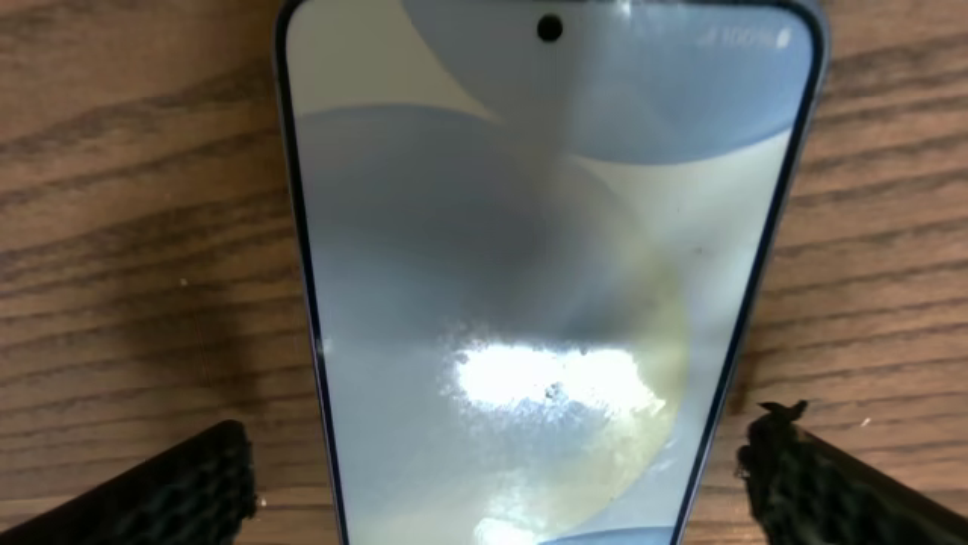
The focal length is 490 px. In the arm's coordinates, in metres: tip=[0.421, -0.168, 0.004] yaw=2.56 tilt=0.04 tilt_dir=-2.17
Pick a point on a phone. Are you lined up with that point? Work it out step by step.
Phone: pixel (542, 146)
Going straight down, the gripper lands at: (480, 447)
Offset right in the picture ≈ 0.008 m
Offset up in the picture ≈ 0.058 m
Picture right, in the arm's axes = (cos(yaw), sin(yaw)) = (cos(2.56), sin(2.56)) = (-0.836, 0.549)
Picture up, in the arm's axes = (-sin(yaw), cos(yaw)) = (-0.549, -0.836)
Move = offset right * picture right + offset up * picture up = 0.008 * (-0.836, 0.549) + 0.058 * (-0.549, -0.836) = (-0.039, -0.044) m
Target = tip + move = (0.421, -0.168) + (-0.039, -0.044) = (0.382, -0.212) m
Distance to move = sqrt((-0.039)^2 + (-0.044)^2) = 0.059 m
Lined up (within 0.02 m)? 0.059 >= 0.02, so no
